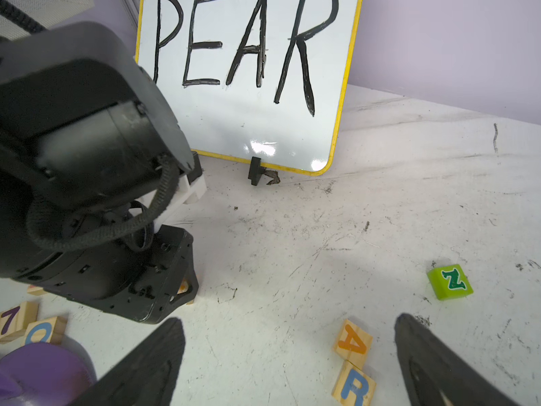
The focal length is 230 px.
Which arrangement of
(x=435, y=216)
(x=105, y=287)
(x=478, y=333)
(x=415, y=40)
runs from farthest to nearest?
(x=415, y=40)
(x=435, y=216)
(x=478, y=333)
(x=105, y=287)

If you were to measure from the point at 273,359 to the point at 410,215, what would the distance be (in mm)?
238

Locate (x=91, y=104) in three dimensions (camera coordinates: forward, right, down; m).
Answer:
(0.090, -0.067, -0.035)

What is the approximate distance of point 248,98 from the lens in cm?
33.3

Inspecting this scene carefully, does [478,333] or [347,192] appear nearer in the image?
[478,333]

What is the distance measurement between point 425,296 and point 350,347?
10.5cm

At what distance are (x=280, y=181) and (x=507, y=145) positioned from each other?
370 mm

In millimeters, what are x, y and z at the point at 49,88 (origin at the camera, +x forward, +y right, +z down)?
(83, -76, -37)

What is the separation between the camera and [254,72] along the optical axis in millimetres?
327

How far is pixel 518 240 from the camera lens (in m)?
0.263

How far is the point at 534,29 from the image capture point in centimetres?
30.4

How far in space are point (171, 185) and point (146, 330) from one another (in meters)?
0.221

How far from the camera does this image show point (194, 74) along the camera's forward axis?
14.15 inches

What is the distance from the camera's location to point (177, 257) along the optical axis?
0.605 feet

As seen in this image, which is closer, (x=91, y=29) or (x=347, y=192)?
(x=91, y=29)

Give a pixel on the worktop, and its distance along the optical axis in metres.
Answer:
[421,197], 0.310 metres

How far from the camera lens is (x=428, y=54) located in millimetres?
384

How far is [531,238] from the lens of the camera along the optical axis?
0.262 metres
